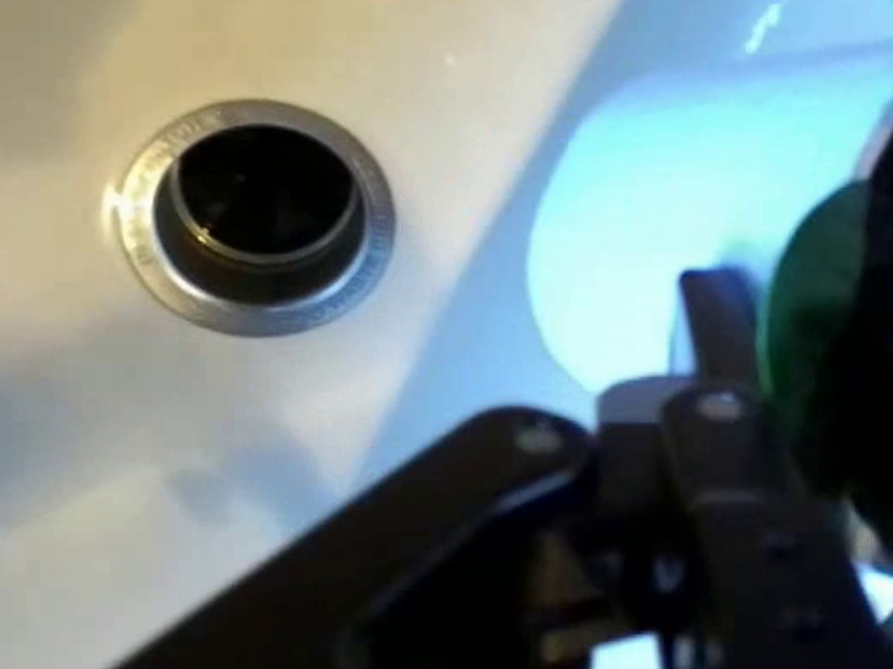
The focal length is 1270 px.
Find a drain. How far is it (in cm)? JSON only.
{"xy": [251, 200], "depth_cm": 54.5}
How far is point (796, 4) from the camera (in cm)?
50.5
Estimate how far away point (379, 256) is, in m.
0.561
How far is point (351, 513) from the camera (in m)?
0.108
